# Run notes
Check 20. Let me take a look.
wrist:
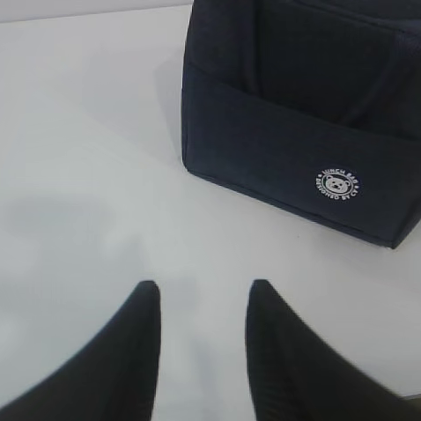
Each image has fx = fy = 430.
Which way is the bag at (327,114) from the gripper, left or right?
I'd say right.
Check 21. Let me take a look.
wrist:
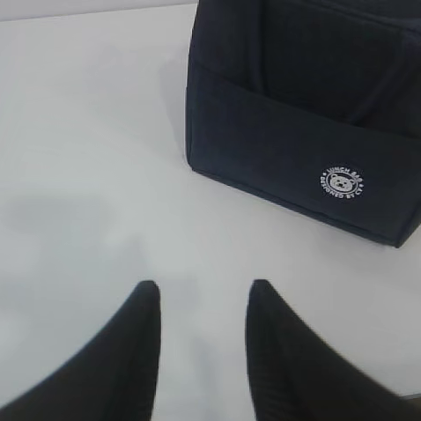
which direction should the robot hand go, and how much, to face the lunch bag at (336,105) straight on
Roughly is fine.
9 cm right and 2 cm up, roughly.
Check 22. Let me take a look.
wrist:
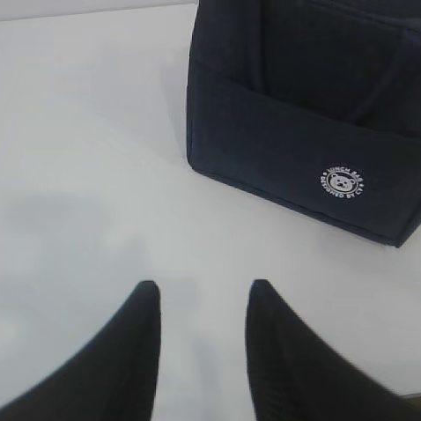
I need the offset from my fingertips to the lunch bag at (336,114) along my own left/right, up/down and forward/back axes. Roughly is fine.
The move is 9 cm right, 2 cm up and 20 cm forward.
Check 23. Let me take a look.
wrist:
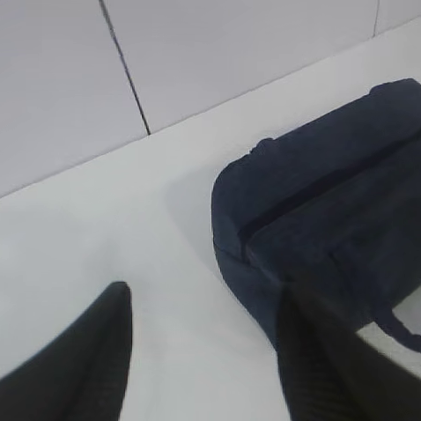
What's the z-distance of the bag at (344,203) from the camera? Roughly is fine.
Somewhere near 32 cm.
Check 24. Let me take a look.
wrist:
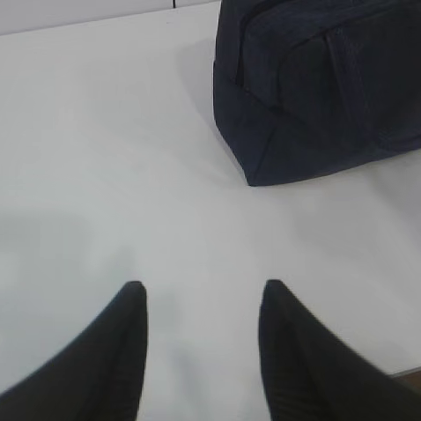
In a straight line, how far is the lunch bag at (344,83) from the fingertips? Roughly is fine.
That's about 25 cm.
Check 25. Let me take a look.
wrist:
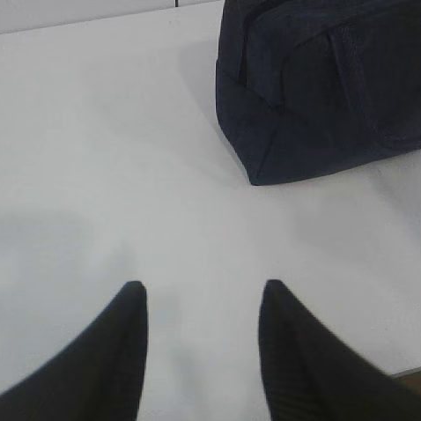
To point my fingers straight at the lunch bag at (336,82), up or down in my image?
Up.
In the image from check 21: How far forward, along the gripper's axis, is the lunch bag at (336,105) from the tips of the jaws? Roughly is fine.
Roughly 19 cm.
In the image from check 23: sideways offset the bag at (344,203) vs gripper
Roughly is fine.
About 11 cm right.
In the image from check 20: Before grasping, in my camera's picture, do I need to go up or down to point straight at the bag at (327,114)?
The gripper should go up.
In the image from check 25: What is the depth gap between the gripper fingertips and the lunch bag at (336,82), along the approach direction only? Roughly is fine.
About 23 cm along the axis.
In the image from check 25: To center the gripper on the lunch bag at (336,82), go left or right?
Right.
